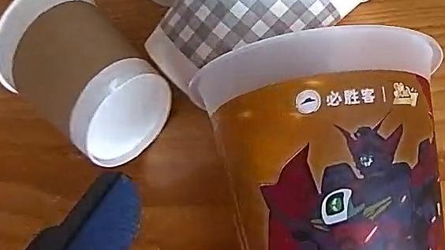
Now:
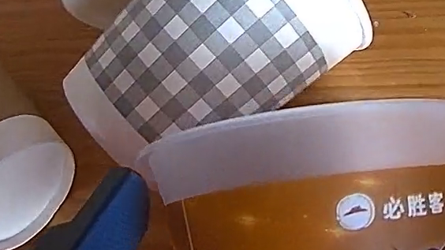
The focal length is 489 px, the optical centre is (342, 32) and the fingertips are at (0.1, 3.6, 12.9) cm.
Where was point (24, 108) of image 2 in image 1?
[128, 53]
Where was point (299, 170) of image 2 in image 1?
[276, 78]
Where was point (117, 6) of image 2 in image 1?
out of view
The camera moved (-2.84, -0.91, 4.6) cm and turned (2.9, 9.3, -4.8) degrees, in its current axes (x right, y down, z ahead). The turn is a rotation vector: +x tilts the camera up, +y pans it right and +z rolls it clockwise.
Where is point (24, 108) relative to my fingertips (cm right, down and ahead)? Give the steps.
In image 1: (128, 53)
Lens distortion: too large to triangulate
Estimated depth ≈ 13.9 cm
Right of the camera ≈ -10.8 cm
Down from the camera ≈ 2.6 cm
Offset = (right, down, depth) - fingertips = (-10.8, 2.6, 13.9) - (0.1, 3.6, 12.9) = (-10.9, -1.0, 1.0) cm
Between the fingers? no
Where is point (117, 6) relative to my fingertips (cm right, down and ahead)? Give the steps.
In image 1: out of view, so can't triangulate
Estimated depth ≈ 18.0 cm
Right of the camera ≈ -9.0 cm
Down from the camera ≈ -1.0 cm
Offset = (right, down, depth) - fingertips = (-9.0, -1.0, 18.0) - (0.1, 3.6, 12.9) = (-9.1, -4.6, 5.1) cm
Between the fingers? no
